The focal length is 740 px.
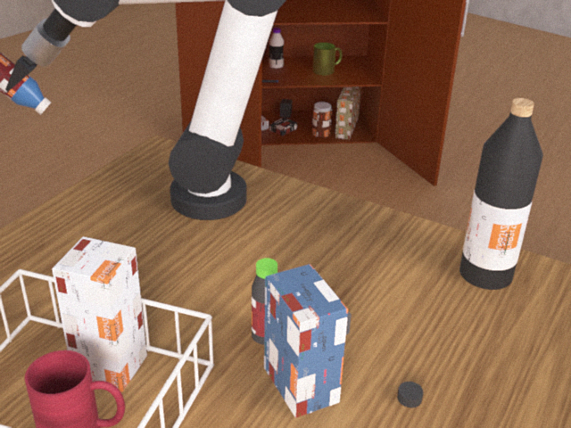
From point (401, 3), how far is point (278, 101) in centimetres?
75.9

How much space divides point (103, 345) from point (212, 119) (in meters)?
0.465

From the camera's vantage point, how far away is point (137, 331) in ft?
3.284

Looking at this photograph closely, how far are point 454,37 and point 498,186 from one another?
1416 mm

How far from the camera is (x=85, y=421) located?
2.879 feet

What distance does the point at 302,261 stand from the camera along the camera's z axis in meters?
1.245

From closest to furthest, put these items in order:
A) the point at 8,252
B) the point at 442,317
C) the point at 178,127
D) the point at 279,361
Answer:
the point at 279,361 < the point at 442,317 < the point at 8,252 < the point at 178,127

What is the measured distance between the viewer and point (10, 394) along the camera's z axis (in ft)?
3.221

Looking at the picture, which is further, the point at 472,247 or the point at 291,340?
the point at 472,247

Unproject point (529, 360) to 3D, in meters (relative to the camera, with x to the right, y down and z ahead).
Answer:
(0.352, 0.211, 1.059)

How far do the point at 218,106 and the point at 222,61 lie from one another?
0.081m

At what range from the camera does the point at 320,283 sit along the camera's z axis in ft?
3.066

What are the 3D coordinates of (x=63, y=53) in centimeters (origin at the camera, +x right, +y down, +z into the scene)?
(-111.6, -81.1, 370.0)

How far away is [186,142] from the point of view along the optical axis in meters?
1.270

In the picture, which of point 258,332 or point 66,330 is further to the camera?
point 258,332

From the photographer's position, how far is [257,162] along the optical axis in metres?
2.656

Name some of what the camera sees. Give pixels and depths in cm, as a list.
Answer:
- box [304, 339]: 88.7 cm
- bottle [501, 200]: 110.3 cm

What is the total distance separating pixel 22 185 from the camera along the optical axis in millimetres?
2624
